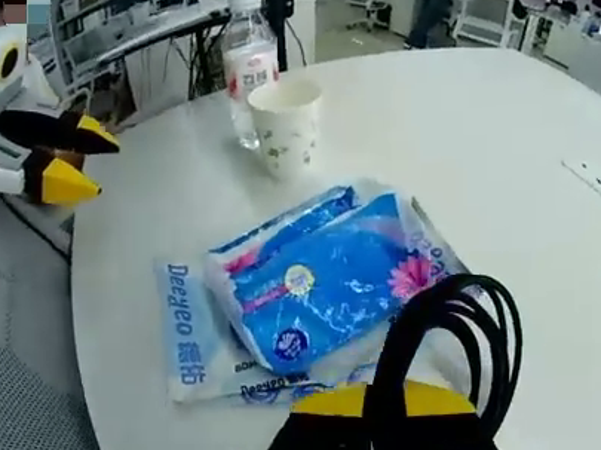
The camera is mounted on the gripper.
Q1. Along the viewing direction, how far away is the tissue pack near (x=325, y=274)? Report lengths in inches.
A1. About 7.8 inches.

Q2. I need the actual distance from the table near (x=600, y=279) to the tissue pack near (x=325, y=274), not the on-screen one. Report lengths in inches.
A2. About 9.8 inches.

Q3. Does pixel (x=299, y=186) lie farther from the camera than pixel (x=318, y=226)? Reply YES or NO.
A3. YES.

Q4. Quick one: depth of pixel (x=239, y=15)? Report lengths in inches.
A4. About 10.1 inches.

